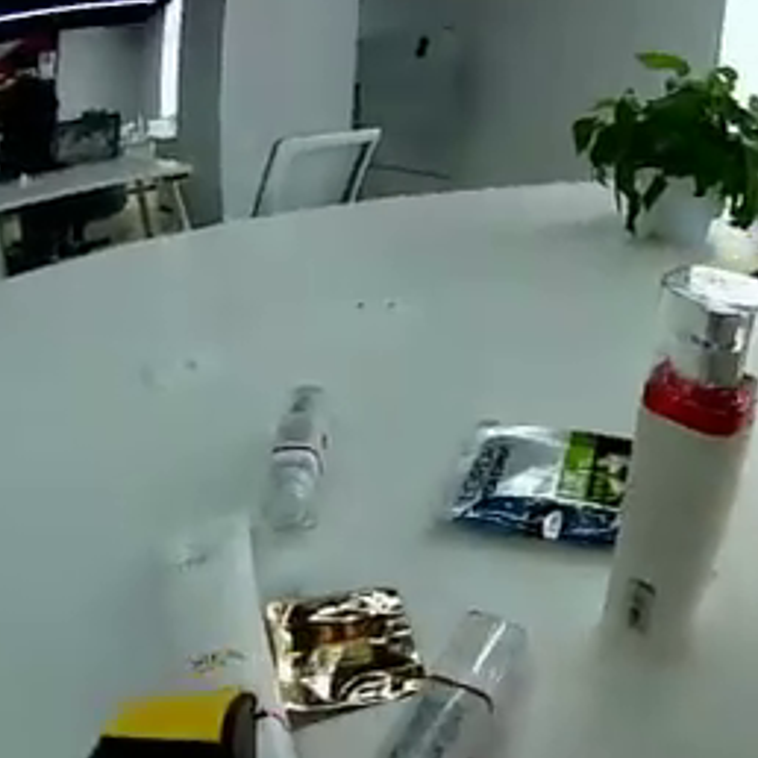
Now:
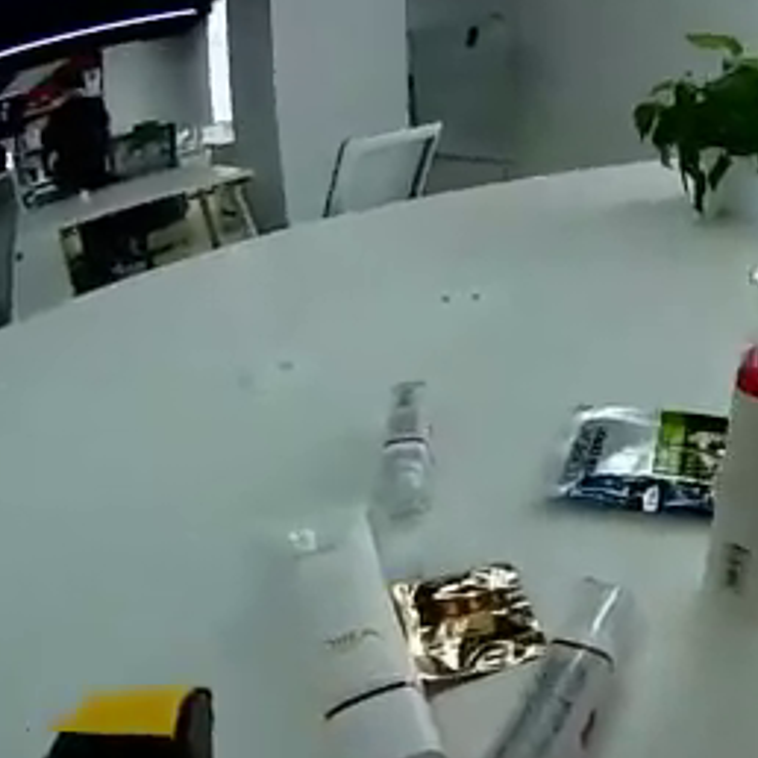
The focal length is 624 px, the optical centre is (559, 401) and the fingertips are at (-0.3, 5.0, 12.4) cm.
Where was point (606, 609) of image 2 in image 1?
[491, 646]
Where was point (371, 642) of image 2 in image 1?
[235, 666]
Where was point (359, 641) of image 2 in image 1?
[222, 664]
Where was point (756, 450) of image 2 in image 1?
[664, 475]
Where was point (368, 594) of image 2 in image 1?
[237, 613]
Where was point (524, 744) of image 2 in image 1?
out of view
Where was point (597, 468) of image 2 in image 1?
[497, 489]
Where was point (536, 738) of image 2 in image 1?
out of view
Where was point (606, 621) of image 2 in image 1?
[490, 659]
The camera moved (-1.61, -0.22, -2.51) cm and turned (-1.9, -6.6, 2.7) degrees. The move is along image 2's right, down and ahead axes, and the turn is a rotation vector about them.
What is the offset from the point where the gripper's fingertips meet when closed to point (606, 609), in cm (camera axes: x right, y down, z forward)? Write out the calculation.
Match in image 1: (491, 646)
Lens distortion: too large to triangulate
Estimated depth ≈ 26.1 cm
Right of the camera ≈ 2.0 cm
Down from the camera ≈ 9.1 cm
Offset = (right, down, depth) - fingertips = (2.0, 9.1, 26.1) - (-0.3, 5.0, 12.4) = (2.3, 4.1, 13.7) cm
Between the fingers? no
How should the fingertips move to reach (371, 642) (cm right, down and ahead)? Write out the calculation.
Match in image 1: (235, 666)
Lens distortion: too large to triangulate
Estimated depth ≈ 23.8 cm
Right of the camera ≈ -7.9 cm
Down from the camera ≈ 10.1 cm
Offset = (right, down, depth) - fingertips = (-7.9, 10.1, 23.8) - (-0.3, 5.0, 12.4) = (-7.6, 5.1, 11.4) cm
Between the fingers? no
